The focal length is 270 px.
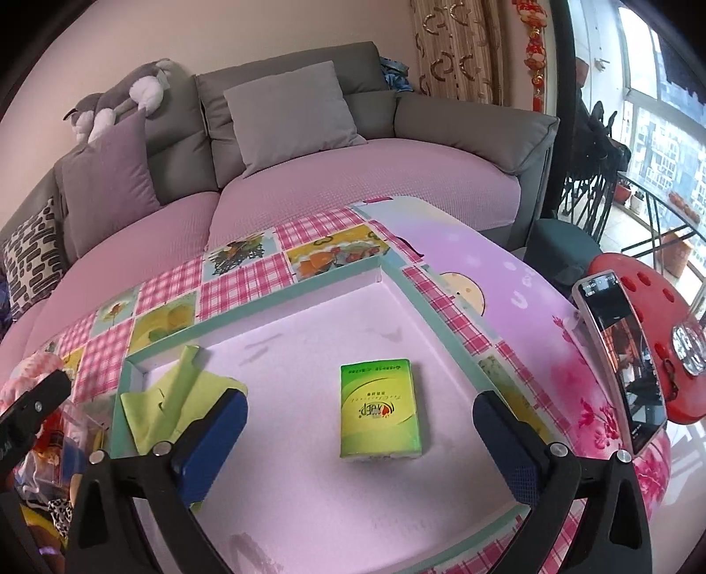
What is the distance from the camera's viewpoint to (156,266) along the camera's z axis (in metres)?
0.417

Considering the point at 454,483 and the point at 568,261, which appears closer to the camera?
the point at 454,483

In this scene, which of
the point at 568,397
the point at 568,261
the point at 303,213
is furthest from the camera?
the point at 568,261

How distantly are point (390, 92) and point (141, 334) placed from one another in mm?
1232

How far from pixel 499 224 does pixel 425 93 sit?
3.691ft

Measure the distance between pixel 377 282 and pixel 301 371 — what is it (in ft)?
0.376

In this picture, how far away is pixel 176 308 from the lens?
297mm

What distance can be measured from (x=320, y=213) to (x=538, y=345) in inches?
14.27

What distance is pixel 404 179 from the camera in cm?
52.9

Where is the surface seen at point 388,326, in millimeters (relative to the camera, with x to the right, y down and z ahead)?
(26, 12, 228)

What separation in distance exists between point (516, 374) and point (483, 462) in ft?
0.247

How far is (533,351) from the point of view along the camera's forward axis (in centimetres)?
19.3

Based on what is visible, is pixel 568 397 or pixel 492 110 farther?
pixel 492 110

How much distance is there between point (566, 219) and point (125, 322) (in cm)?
189.7

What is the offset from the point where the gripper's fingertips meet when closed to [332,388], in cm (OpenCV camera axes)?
(-2.0, 2.0, 6.6)

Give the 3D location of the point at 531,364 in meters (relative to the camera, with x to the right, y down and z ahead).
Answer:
(0.141, 0.043, 0.185)

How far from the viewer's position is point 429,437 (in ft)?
0.525

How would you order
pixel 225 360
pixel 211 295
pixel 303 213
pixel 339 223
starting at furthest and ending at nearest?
pixel 303 213 → pixel 339 223 → pixel 211 295 → pixel 225 360

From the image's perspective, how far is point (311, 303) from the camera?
0.831 feet

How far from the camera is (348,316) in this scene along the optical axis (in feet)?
0.792

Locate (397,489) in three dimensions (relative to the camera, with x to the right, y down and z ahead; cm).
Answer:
(2.4, 10.9, 13.9)

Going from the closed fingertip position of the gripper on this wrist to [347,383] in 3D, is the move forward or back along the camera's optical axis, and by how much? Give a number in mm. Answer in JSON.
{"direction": "forward", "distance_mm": 39}

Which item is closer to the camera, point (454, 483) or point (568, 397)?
point (454, 483)

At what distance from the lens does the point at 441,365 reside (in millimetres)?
194

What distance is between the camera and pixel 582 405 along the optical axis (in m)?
0.149

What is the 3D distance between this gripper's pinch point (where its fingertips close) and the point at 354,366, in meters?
0.048

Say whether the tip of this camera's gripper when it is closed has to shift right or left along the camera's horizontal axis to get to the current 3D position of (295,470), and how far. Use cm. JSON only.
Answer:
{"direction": "left", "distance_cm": 4.2}
